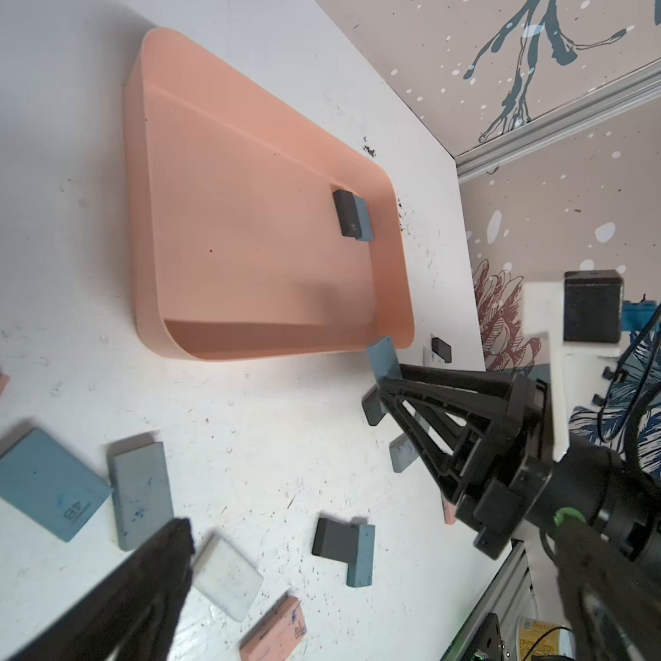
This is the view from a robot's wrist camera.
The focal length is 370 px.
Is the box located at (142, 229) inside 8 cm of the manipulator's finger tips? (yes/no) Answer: No.
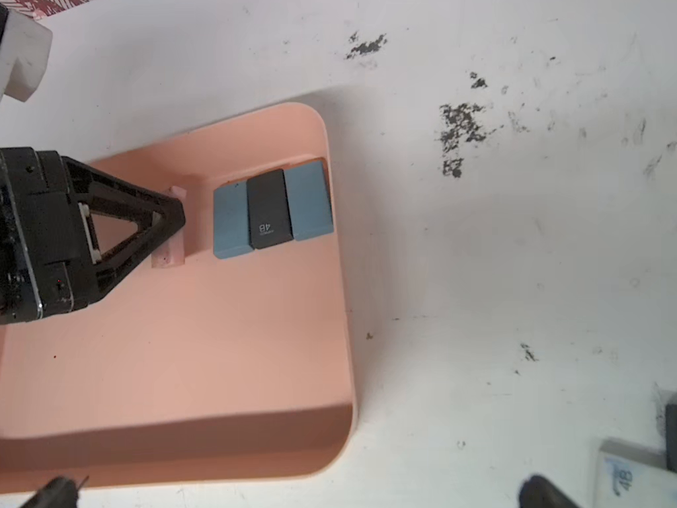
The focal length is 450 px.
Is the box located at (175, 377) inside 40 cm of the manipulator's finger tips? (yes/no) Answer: Yes.
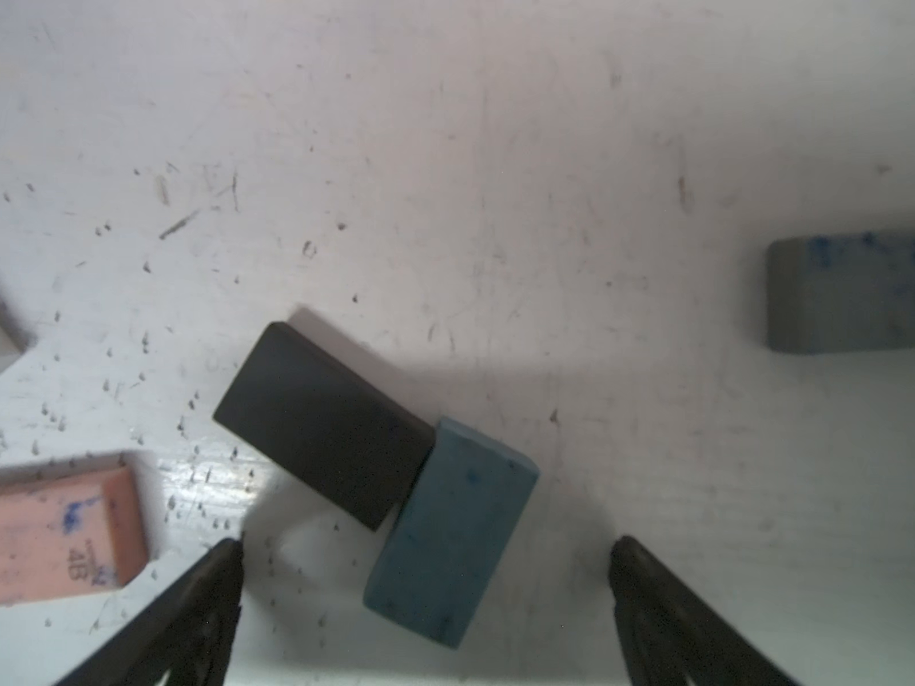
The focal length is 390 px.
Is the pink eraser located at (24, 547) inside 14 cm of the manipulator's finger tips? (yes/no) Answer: Yes.
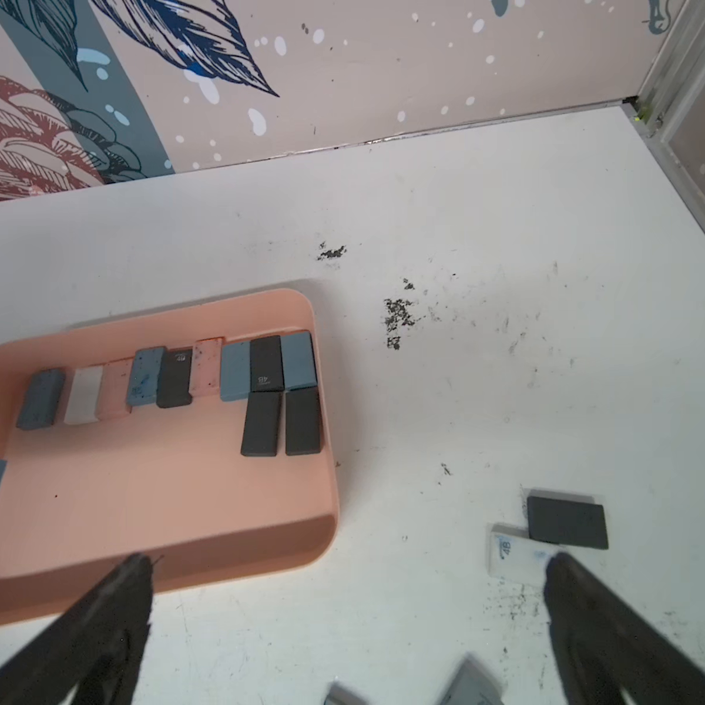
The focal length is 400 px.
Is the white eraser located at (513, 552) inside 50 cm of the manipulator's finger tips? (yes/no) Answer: Yes.
